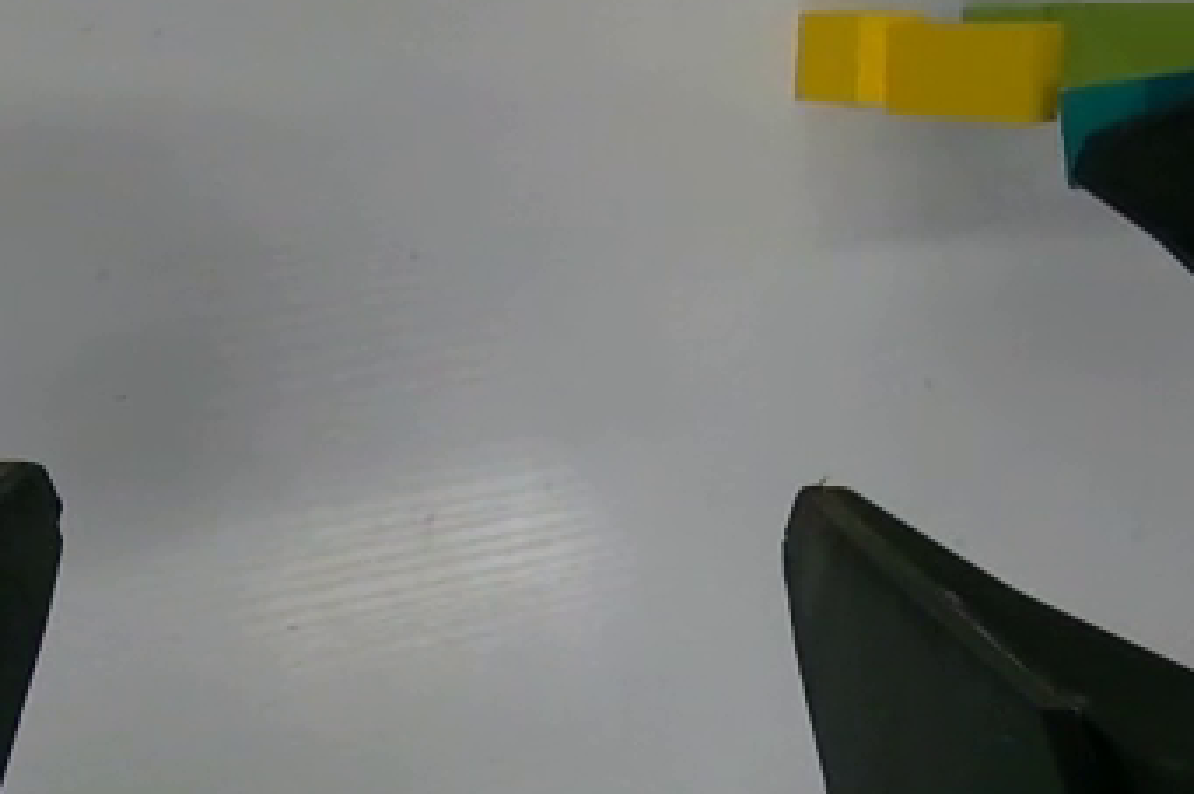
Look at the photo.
breadth of the yellow block seen at (x=901, y=61) ... 2.4 cm
distance from camera to the yellow block seen at (x=901, y=61) ... 37.6 cm
the green block seen at (x=1118, y=40) / the yellow block seen at (x=901, y=61) distance ... 6.9 cm
